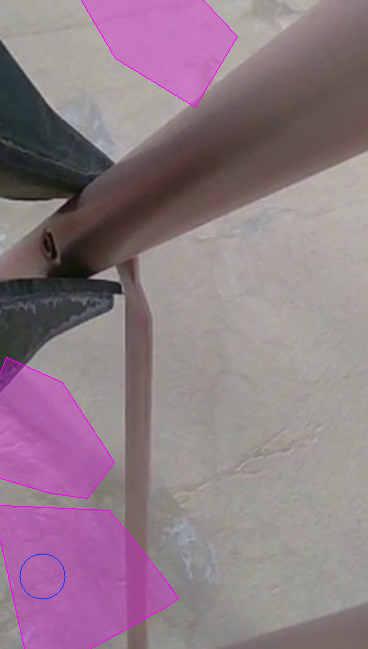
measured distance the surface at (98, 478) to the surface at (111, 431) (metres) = 0.017
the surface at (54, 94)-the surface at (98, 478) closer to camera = surface at (98, 478)
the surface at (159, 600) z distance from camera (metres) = 0.264
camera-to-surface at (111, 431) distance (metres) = 0.282
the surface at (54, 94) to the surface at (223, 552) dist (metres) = 0.197
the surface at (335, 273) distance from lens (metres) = 0.330
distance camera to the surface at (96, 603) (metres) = 0.259
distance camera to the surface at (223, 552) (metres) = 0.275
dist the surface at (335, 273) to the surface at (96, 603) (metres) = 0.160
